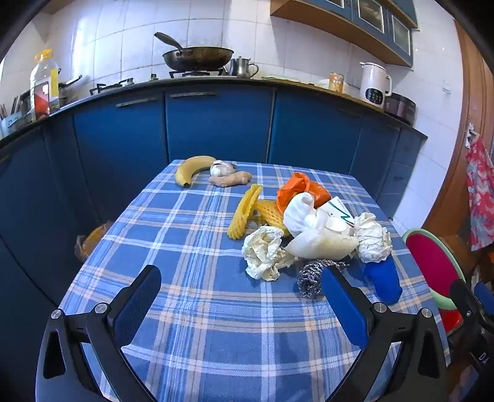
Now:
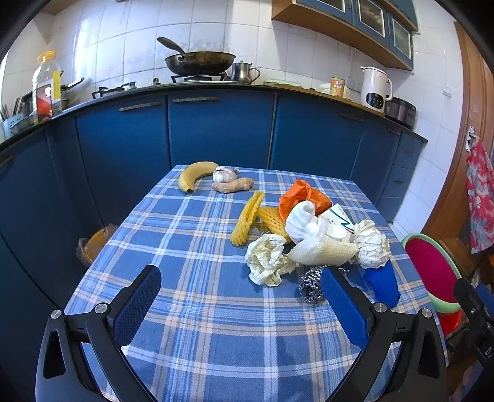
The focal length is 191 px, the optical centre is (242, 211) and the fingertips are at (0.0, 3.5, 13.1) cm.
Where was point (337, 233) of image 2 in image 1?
[337, 226]
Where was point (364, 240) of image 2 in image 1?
[365, 233]
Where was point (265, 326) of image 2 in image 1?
[263, 322]
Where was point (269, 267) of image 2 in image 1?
[266, 260]
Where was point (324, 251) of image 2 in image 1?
[324, 244]
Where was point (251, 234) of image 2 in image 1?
[249, 228]
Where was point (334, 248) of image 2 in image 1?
[334, 241]
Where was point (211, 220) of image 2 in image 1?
[207, 214]
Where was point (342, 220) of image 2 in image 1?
[342, 213]
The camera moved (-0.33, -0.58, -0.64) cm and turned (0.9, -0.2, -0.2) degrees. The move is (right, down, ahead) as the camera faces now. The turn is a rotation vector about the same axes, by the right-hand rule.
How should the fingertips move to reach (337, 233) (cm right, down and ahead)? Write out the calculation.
In image 1: (337, 226)
Lens distortion: small
With the camera's turn undone = (337, 226) rotated by (-0.9, 0.2, 0.2) degrees = (338, 229)
Shift in y = 229 - 233 = -4 px, too small to triangulate
Estimated depth ~ 22.6 cm
Right of the camera ~ 12.4 cm
Down from the camera ~ 2.9 cm
Offset = (right, down, depth) - fingertips = (12.4, 2.9, 22.6) - (0.0, 3.5, 13.1) = (12.4, -0.6, 9.5) cm
Between the fingers? no
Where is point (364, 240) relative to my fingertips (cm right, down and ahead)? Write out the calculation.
In image 1: (365, 233)
Lens distortion: too large to triangulate
Estimated depth ~ 20.7 cm
Right of the camera ~ 15.7 cm
Down from the camera ~ 3.7 cm
Offset = (right, down, depth) - fingertips = (15.7, 3.7, 20.7) - (0.0, 3.5, 13.1) = (15.7, 0.2, 7.6) cm
Between the fingers? no
